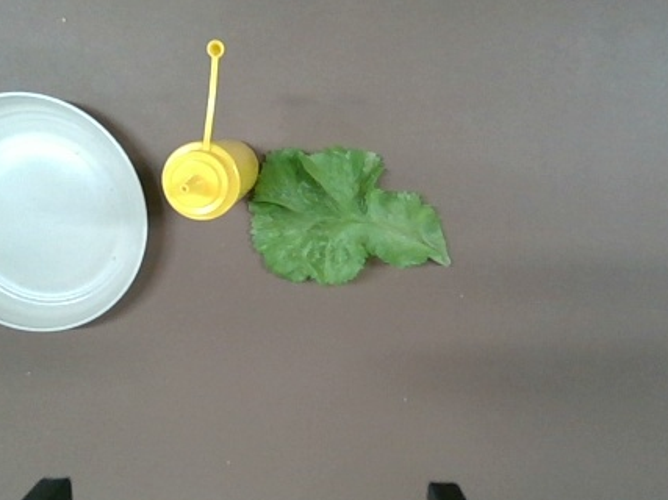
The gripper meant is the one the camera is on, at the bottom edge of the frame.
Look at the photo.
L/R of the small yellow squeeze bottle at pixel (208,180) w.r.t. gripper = left
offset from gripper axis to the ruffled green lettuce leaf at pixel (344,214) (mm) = 55 right and 71 up
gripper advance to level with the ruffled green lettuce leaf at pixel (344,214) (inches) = 13.5
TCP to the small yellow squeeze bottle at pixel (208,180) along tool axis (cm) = 20.2
